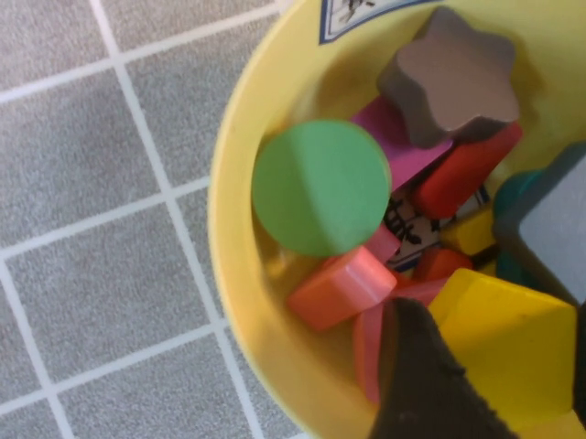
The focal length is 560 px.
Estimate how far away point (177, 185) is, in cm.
15.3
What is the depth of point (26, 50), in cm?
15.0
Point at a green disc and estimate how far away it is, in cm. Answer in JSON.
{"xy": [320, 187], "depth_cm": 13.1}
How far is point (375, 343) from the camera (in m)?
0.131
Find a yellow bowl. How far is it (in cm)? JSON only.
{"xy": [230, 238], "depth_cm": 11.7}
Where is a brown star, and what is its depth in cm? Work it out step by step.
Pixel: (449, 77)
Edges: (399, 110), (512, 44)
Size in pixels = sqrt((512 - 399)^2 + (110 - 44)^2) = 131 px
Actual size ≈ 3.2 cm
Depth = focal length * actual size / size in pixels = 560 * 3.2 / 131 = 13.7 cm
